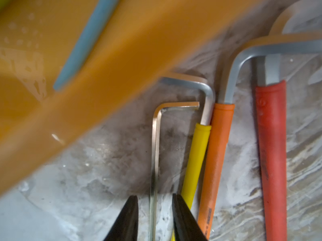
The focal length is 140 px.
**The blue key at (x=84, y=47), left of the hand or right of it? Reply in plain English.**
For alignment with the blue key at (x=84, y=47), the direction of travel is left.

**How much up-down offset separates the blue key at (x=84, y=47) from the TCP's approach line in the tool frame? Reply in plain English.**
In the end effector frame, the vertical misalignment between the approach axis and the blue key at (x=84, y=47) is 9.0cm up.

